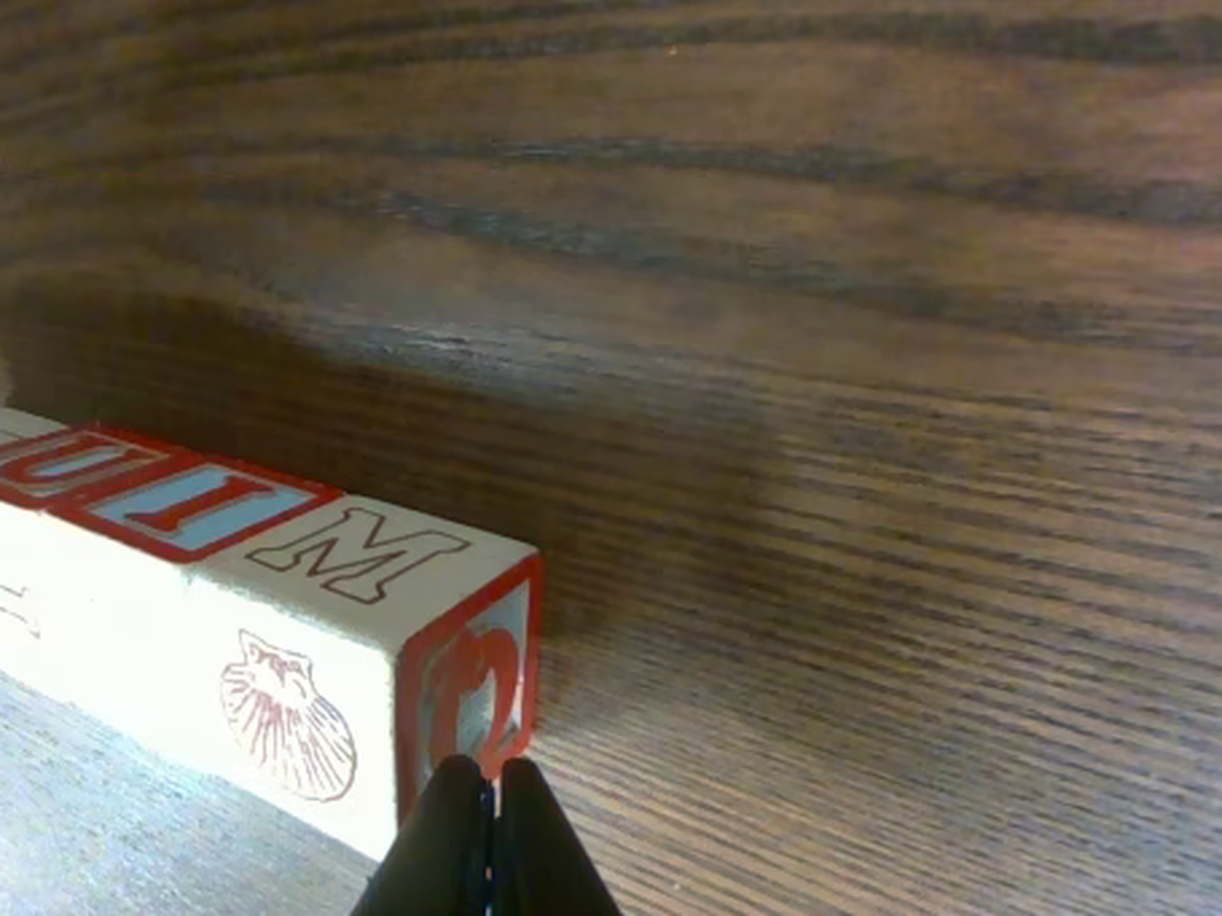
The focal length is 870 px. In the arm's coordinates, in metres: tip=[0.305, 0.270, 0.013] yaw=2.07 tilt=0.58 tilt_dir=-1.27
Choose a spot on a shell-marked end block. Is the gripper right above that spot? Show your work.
Shell-marked end block: at (307, 710)
Spot straight below the gripper: (579, 702)
Error right in the image ≈ -0.018 m
Error up in the image ≈ 0.010 m
Image right, in the arm's axes = (cos(yaw), sin(yaw)) = (cos(2.07), sin(2.07)) = (-0.479, 0.878)
Image up, in the arm's axes = (-sin(yaw), cos(yaw)) = (-0.878, -0.479)
Move = error right × image right + error up × image up = -0.018 × (-0.479, 0.878) + 0.010 × (-0.878, -0.479) = (0.000, -0.021) m
Goal = tip + move = (0.305, 0.270) + (0.000, -0.021) = (0.305, 0.249) m
Length of the move = √(0.000² + (-0.021)²) = 0.021 m
Lined up (within 0.02 m)? 0.021 ≥ 0.02, so no
